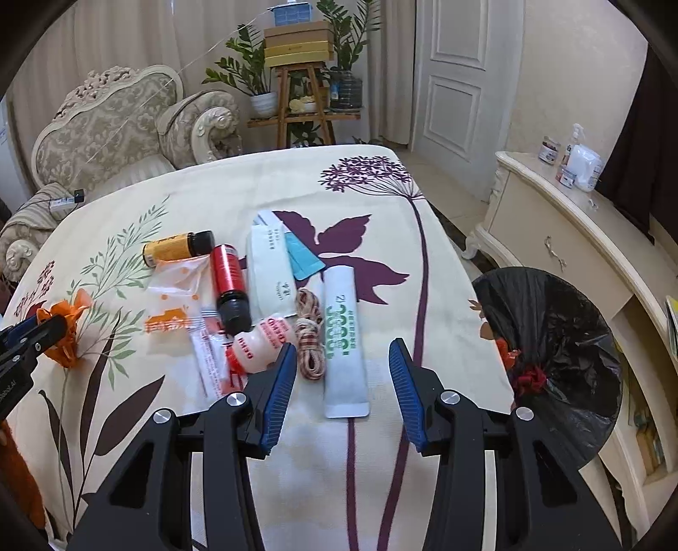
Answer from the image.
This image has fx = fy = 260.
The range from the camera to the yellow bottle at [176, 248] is 7.6 in.
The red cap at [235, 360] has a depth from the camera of 5.1 in.
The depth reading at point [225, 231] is 9.1 in.
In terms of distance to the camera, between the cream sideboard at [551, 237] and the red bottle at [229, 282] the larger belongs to the cream sideboard.
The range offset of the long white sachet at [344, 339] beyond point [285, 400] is 2.1 in.
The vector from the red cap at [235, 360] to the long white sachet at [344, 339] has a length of 2.5 in.
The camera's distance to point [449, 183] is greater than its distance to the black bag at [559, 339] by 51.5 in.
